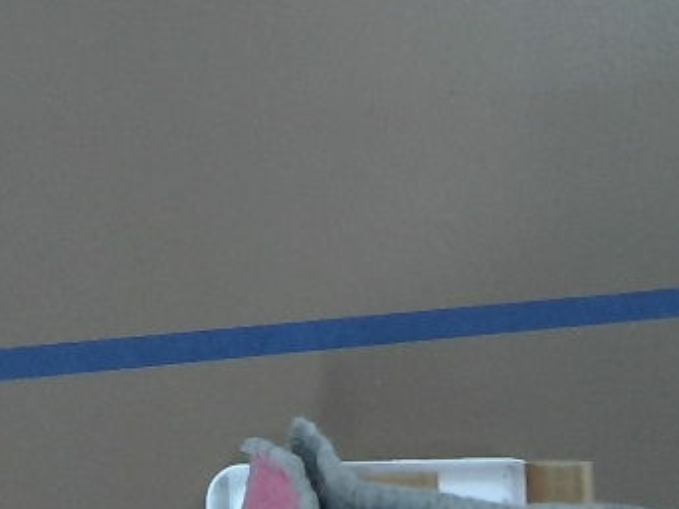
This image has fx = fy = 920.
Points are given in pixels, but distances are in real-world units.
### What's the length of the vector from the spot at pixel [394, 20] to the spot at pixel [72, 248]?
5.4 inches

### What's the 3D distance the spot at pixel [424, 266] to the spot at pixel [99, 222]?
4.3 inches

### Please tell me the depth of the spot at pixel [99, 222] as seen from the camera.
11.9 inches

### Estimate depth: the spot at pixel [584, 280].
12.6 inches

